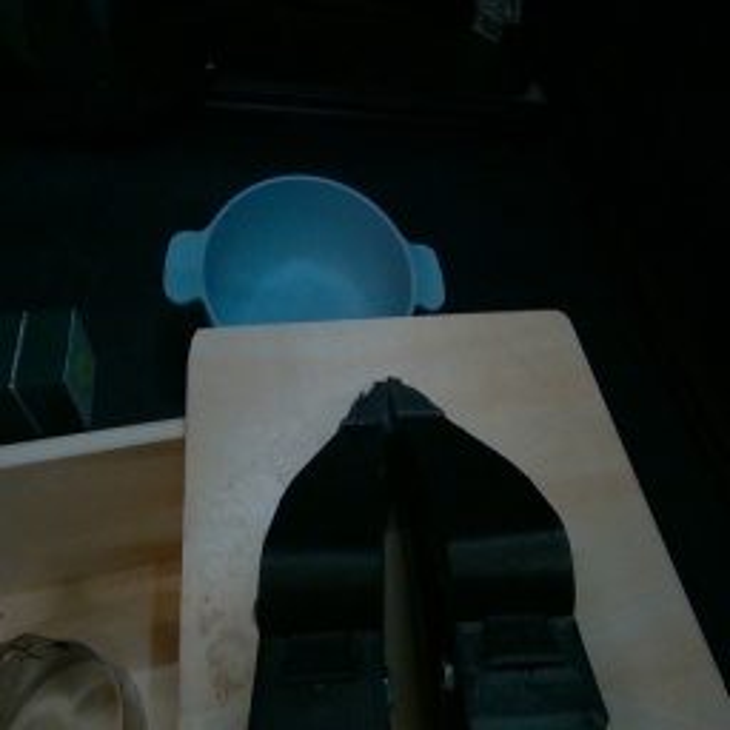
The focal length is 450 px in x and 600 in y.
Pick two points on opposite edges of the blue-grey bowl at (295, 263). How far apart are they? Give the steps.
True size ≈ 13.9 cm
Edges: (167, 256), (407, 242)
Size in pixels = sqrt((407 - 167)^2 + (256 - 242)^2) = 240 px
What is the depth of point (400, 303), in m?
0.271
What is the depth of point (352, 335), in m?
0.163
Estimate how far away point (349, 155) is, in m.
0.409
